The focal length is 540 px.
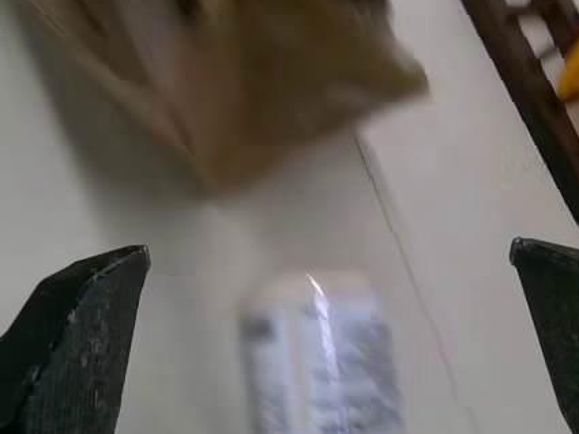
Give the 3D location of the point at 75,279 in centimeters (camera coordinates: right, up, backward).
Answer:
(-3.1, -0.9, -7.7)

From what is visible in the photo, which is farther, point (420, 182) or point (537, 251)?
point (420, 182)

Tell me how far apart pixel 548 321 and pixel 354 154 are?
22.4 centimetres

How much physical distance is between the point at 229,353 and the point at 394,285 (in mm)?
103

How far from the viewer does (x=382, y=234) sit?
0.959 ft

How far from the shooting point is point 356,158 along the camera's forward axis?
308 millimetres

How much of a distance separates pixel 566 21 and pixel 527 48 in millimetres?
50

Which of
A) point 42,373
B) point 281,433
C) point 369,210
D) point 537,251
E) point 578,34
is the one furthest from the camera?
point 578,34

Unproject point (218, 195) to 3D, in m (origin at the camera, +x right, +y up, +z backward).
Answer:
(-0.032, 0.010, -0.247)

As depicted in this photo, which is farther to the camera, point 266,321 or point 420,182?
point 420,182

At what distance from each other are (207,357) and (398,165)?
0.566 feet

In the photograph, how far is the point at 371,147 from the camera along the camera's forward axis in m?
0.32

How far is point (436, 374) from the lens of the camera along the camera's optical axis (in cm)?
26.3

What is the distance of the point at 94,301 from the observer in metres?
0.08

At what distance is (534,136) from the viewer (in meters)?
0.41

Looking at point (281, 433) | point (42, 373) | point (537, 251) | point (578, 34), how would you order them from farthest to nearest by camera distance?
point (578, 34), point (281, 433), point (537, 251), point (42, 373)

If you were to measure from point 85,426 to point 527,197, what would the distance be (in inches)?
14.41

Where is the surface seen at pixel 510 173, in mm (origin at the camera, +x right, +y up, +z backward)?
(155, 31, -381)

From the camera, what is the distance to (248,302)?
0.23m

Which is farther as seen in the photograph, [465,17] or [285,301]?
[465,17]

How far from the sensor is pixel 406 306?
27.6cm

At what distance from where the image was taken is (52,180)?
0.702 ft

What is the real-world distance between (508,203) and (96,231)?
273 millimetres
